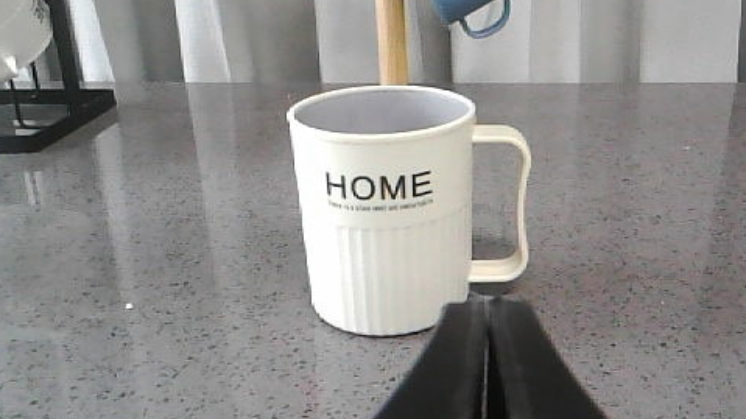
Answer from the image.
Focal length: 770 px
remaining stroke from the fingertips to the cup at pixel (391, 207) (m) = 0.194
required lateral move for the cup at pixel (391, 207) = left
